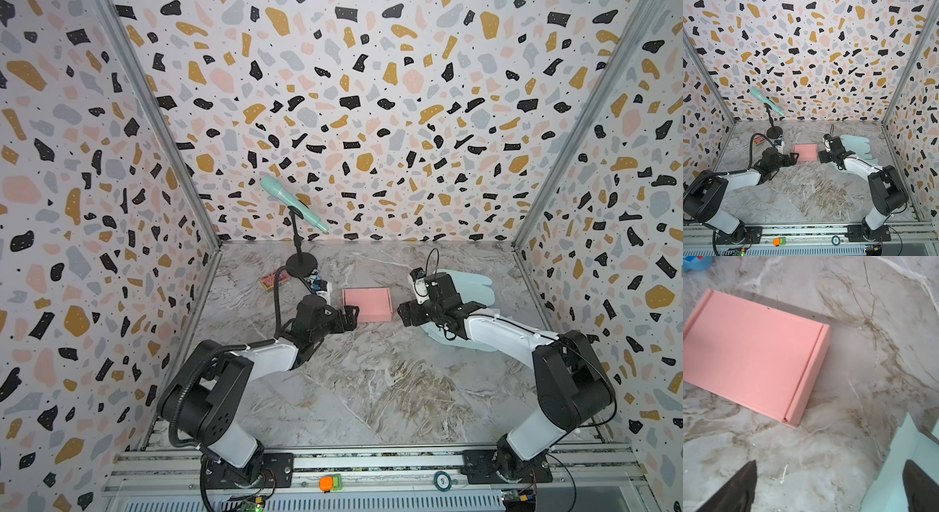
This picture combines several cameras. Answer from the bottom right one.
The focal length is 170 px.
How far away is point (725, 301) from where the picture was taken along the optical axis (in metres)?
0.203

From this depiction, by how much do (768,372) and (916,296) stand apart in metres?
0.211

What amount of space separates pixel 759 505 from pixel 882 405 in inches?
6.32

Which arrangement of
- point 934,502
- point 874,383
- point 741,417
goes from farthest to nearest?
point 741,417, point 874,383, point 934,502

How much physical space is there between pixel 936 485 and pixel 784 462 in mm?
149

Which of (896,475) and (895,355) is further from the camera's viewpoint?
(895,355)

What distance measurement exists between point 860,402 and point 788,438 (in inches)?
3.49

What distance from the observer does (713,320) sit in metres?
0.199

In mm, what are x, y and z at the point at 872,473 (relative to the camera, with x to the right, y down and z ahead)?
(63, 85, 170)

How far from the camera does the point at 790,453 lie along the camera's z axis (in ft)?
0.625

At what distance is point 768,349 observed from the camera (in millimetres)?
178

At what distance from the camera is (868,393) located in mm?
189

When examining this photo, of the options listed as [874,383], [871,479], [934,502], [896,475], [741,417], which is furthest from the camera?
[741,417]

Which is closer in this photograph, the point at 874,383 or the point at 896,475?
the point at 896,475

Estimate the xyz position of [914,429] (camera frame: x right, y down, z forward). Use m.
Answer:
(0.101, 0.042, 0.155)

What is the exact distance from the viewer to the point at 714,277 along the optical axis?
0.896 feet

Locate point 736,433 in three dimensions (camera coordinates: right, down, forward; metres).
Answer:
(-0.084, 0.052, 0.207)

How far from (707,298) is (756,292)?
0.227 feet

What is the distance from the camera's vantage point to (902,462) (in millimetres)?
150

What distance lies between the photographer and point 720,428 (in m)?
0.212

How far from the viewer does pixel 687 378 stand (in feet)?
0.612

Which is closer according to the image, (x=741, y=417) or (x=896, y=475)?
(x=896, y=475)

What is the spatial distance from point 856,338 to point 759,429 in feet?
0.509
